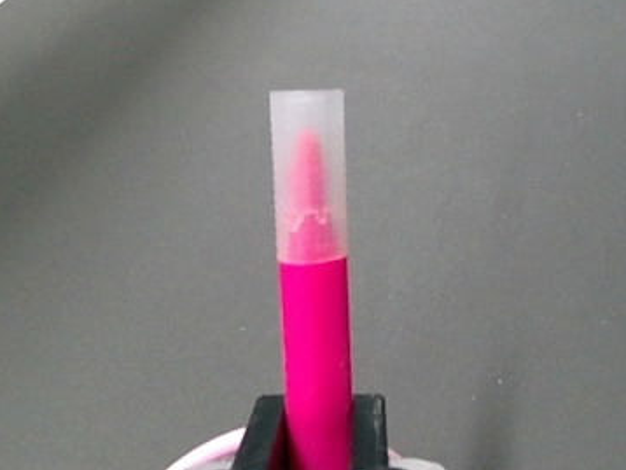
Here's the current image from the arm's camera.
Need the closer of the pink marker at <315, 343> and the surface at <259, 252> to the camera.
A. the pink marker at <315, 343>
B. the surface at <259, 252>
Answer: A
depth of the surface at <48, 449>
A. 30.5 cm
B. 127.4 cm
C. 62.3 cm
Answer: A
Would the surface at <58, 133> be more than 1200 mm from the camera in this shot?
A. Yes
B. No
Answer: B
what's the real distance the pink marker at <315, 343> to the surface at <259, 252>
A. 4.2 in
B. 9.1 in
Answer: B
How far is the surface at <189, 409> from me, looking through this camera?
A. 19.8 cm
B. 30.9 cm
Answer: B
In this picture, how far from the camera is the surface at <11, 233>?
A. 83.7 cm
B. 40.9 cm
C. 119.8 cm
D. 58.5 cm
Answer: B
